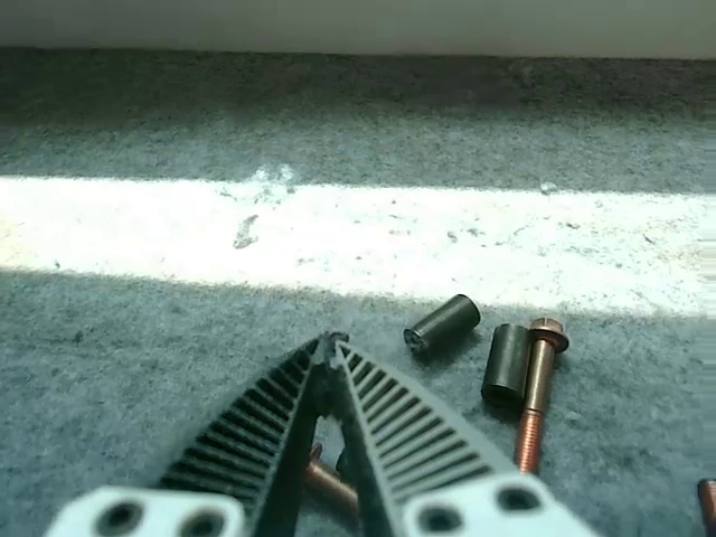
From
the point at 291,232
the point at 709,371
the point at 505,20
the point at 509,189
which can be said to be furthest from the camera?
the point at 505,20

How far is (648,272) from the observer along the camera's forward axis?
0.274 meters

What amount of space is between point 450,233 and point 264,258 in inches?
4.23

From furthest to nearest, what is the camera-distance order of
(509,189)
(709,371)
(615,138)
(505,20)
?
(505,20), (615,138), (509,189), (709,371)

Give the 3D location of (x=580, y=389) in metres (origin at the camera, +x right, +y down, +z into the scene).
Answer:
(0.100, 0.055, 0.229)

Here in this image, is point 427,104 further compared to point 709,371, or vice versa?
point 427,104

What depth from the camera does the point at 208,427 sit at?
9.6 cm

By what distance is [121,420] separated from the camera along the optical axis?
0.218 m

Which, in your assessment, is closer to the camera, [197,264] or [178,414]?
[178,414]

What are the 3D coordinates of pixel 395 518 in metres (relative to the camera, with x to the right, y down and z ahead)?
(0.006, 0.038, 0.077)

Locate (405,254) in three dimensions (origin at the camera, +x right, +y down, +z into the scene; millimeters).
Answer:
(27, -8, 281)

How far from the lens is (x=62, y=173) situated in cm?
32.6

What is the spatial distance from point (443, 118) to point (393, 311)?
0.180 metres

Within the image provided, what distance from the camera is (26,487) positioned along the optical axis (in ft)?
0.652

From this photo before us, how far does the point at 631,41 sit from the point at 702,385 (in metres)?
0.315

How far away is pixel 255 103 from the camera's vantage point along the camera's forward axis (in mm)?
382

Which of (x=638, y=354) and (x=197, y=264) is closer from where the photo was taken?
(x=638, y=354)

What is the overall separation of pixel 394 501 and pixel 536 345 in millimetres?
169

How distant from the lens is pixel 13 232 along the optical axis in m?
0.292

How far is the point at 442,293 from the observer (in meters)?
0.264

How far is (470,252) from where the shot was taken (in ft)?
0.929

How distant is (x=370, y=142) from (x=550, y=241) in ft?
0.454

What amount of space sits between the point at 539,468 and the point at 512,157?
0.208 meters
